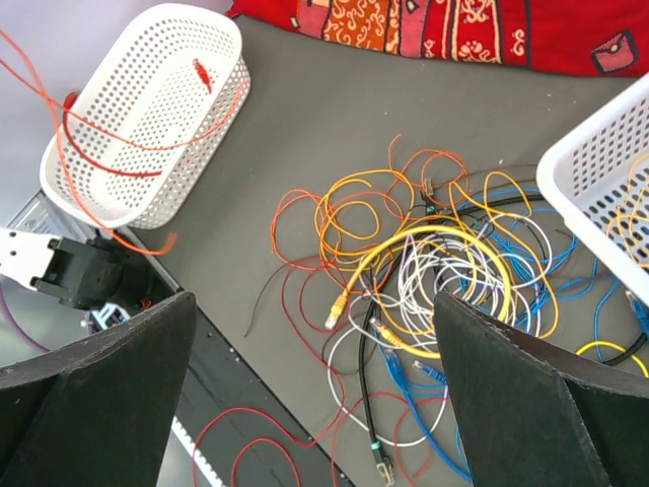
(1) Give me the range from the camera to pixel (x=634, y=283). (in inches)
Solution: 12.6in
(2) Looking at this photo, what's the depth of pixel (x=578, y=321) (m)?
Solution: 0.419m
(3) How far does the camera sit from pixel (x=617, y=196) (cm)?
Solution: 42.8cm
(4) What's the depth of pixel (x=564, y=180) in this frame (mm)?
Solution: 391mm
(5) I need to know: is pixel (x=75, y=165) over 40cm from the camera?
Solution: yes
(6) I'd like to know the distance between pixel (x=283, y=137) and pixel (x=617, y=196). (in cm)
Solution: 42.9cm
